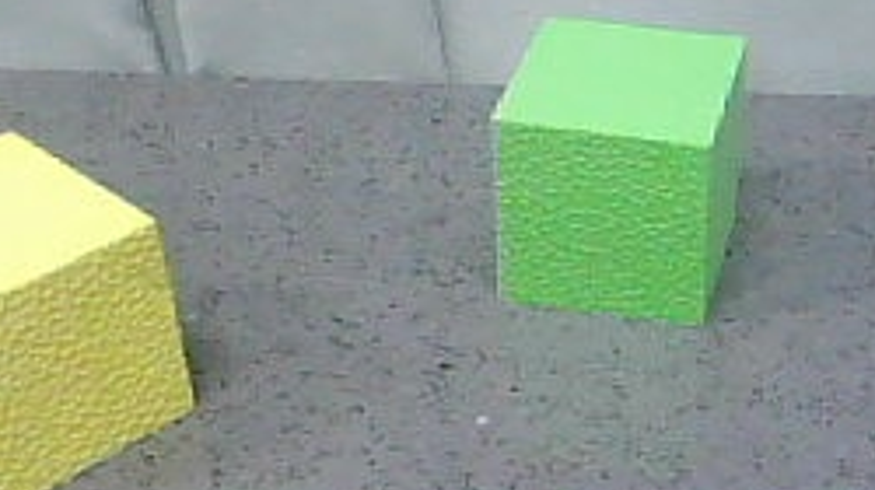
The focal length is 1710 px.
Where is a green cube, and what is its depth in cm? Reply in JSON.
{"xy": [617, 113], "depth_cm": 46.4}
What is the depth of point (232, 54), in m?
0.589
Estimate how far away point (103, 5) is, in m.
0.581
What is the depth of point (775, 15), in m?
0.583
